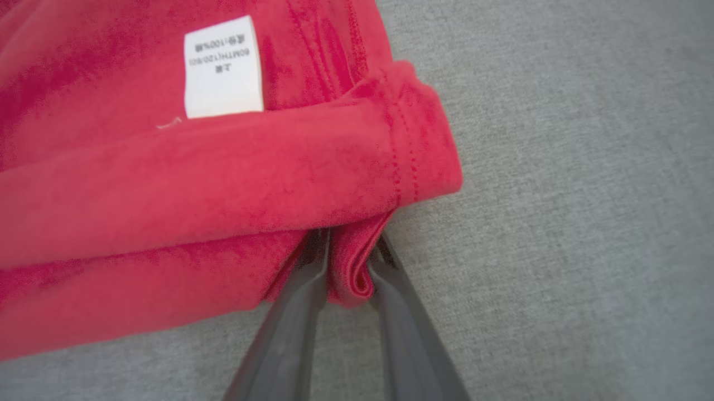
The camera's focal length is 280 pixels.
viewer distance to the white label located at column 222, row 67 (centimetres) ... 9
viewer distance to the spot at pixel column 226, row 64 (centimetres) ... 9
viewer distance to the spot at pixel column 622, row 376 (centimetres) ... 8
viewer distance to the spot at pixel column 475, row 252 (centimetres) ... 10
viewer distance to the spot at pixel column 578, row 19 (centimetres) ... 12
